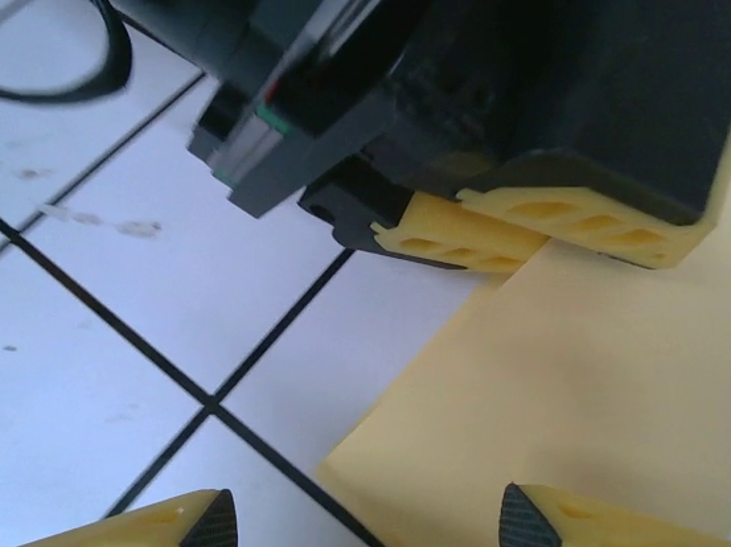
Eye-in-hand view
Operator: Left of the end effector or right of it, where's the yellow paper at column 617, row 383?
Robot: Right.
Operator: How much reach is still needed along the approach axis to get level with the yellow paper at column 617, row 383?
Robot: 6.5 cm.
